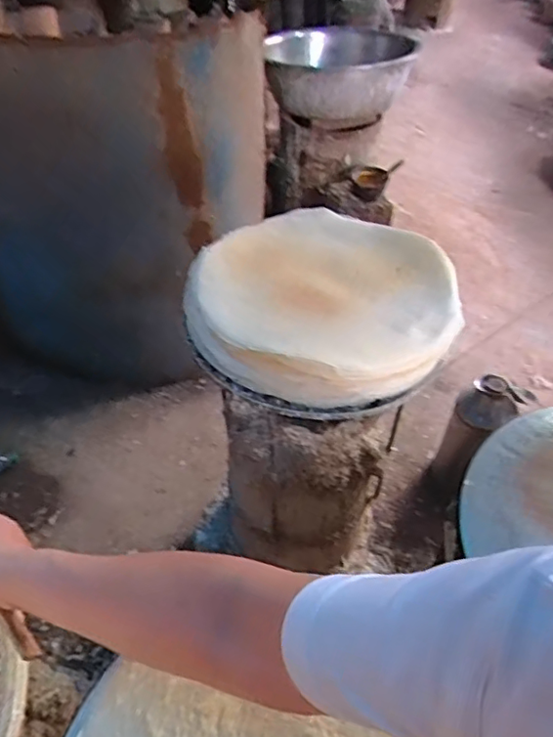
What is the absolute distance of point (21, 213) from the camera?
150.9 centimetres

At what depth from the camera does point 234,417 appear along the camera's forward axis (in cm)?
100.7

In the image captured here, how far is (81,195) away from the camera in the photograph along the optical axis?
1.430 metres

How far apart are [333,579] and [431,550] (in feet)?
4.117

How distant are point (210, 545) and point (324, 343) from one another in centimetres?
74.3

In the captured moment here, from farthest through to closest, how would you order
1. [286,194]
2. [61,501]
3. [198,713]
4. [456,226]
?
[456,226] > [286,194] > [61,501] > [198,713]

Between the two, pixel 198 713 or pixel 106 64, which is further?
pixel 106 64

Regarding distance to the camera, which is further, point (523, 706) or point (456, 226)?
point (456, 226)

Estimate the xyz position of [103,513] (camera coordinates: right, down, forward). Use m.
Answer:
(-0.467, 0.391, 1.544)

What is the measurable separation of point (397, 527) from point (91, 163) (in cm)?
121.8

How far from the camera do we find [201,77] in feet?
4.346

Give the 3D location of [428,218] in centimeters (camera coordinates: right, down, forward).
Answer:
(68.9, -68.0, 260.1)

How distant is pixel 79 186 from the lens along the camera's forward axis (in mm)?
1417

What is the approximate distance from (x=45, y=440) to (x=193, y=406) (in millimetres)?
451

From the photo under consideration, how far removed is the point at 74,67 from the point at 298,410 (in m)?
0.941

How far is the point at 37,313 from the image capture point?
5.532 feet

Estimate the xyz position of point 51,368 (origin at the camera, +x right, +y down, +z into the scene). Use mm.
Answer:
(-706, -2, 1799)

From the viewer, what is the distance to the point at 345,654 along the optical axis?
293mm

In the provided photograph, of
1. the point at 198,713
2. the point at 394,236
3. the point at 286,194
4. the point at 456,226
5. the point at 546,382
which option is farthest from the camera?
the point at 456,226

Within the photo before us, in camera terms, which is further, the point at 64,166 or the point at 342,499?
the point at 64,166

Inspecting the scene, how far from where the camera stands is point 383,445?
3.233 ft

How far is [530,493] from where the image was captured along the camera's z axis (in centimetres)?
64.6

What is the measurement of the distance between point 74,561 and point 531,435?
20.95 inches
